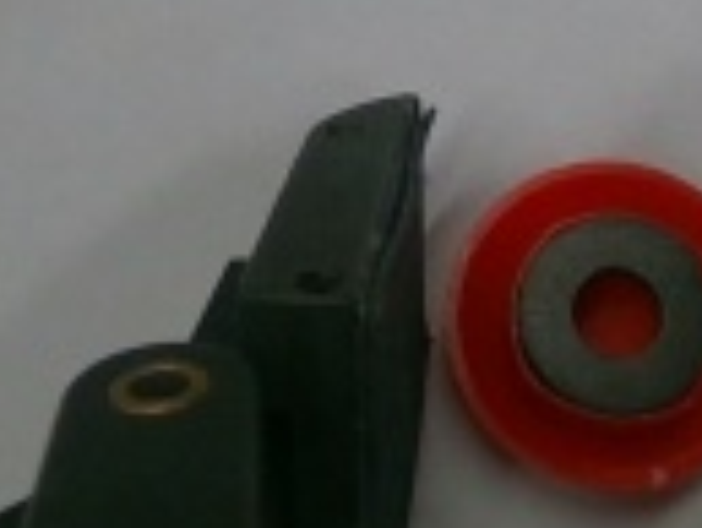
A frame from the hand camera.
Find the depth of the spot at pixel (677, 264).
97 millimeters

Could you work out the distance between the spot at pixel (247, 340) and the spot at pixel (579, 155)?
52 millimeters

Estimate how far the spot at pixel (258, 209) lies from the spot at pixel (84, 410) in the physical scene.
48 millimeters

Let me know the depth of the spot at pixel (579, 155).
114 millimeters

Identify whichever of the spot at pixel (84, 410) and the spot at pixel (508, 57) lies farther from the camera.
The spot at pixel (508, 57)

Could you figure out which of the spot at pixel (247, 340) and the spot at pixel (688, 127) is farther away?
The spot at pixel (688, 127)

